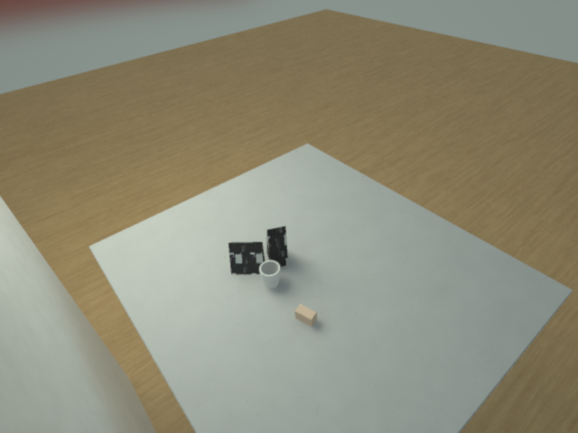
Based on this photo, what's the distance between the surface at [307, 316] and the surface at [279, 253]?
about 19.5 cm

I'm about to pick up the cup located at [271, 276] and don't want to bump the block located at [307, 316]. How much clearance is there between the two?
about 9.2 cm

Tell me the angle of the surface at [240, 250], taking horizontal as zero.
about 67 degrees

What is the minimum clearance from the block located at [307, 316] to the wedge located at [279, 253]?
about 15.4 cm

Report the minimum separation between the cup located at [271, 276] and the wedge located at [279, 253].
about 2.3 cm

